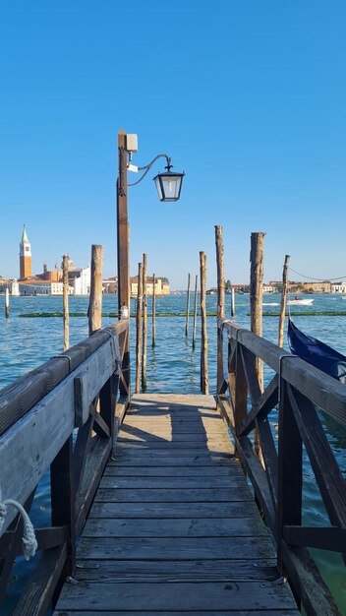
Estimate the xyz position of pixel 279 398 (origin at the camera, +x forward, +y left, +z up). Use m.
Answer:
(2.25, -0.54, -0.46)

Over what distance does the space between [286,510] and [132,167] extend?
15.7 feet

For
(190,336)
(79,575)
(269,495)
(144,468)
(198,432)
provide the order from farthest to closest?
(190,336) > (198,432) > (144,468) > (269,495) > (79,575)

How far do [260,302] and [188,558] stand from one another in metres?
3.09

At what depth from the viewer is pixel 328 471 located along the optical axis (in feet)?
5.43

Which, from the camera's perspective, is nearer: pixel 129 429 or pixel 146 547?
pixel 146 547

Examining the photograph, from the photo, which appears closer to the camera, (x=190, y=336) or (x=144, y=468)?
(x=144, y=468)

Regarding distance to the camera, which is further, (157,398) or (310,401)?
(157,398)

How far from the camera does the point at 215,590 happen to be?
2.11 m

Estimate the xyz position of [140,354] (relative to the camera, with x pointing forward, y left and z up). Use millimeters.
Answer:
(11148, 828, -1173)

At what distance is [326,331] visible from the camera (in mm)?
27891

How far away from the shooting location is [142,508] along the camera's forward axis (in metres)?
2.97

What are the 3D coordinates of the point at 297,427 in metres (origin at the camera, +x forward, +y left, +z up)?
(2.10, -0.59, -0.57)

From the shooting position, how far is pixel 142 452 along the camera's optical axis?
4.08m

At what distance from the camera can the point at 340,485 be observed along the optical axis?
1622 millimetres

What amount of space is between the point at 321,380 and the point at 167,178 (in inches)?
184

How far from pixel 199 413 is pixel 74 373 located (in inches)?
137

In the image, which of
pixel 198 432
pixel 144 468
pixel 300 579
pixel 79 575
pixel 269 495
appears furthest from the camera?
pixel 198 432

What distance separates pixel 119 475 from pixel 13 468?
8.01 ft

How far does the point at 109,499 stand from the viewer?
3090 mm

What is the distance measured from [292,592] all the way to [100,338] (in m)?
2.04

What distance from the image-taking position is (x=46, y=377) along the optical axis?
5.97 ft

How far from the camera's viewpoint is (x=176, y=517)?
112 inches
